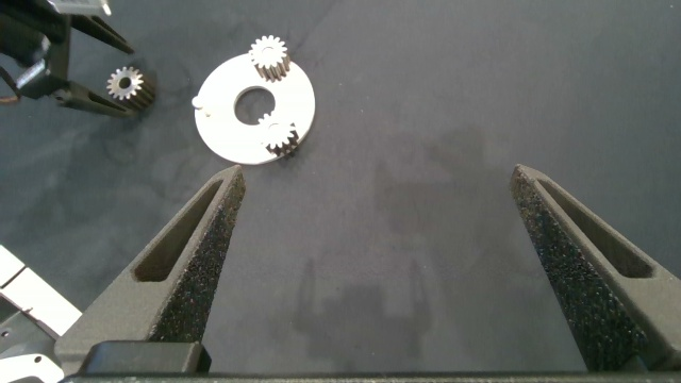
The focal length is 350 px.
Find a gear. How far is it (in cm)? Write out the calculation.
Pixel: (268, 52)
Opposite edges: (254, 66), (286, 51)
Size in the image = √((286 - 254)² + (66 - 51)²) = 35 px
True size ≈ 3.8 cm
Depth = focal length · true size / size in the image = 350 · 3.8 / 35 = 38.0 cm
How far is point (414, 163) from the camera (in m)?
0.375
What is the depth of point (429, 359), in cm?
33.0
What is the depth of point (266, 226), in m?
0.368
